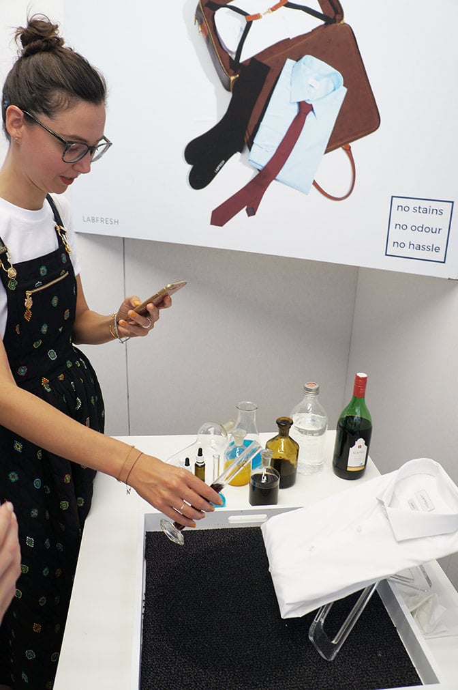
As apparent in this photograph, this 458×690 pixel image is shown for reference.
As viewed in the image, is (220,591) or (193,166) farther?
(193,166)

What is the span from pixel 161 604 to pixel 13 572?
15.6 inches

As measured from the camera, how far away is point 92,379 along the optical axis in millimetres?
1503

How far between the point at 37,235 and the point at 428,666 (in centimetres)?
114

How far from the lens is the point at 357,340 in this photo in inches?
102

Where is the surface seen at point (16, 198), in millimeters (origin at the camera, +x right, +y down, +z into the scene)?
(-467, -322, 1278)

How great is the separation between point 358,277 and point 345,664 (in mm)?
1844

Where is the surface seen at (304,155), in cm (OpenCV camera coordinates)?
(23, -58, 179)

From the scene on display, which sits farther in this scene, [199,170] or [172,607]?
[199,170]

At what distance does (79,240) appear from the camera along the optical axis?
7.80 ft

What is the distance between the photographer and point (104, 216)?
215 centimetres

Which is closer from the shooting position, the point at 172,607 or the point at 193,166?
the point at 172,607

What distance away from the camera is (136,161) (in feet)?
6.64

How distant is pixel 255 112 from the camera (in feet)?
5.95

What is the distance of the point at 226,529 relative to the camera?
125 cm

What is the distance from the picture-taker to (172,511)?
101 centimetres

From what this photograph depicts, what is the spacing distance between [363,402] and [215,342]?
1348 millimetres

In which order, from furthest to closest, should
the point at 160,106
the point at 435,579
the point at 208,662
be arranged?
1. the point at 160,106
2. the point at 435,579
3. the point at 208,662

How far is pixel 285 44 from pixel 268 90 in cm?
13

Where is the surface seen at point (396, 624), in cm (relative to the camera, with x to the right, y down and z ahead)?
(29, 49, 102)

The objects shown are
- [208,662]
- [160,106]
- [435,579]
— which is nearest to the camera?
[208,662]

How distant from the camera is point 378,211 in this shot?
1715 millimetres

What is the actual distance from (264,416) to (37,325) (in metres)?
1.64
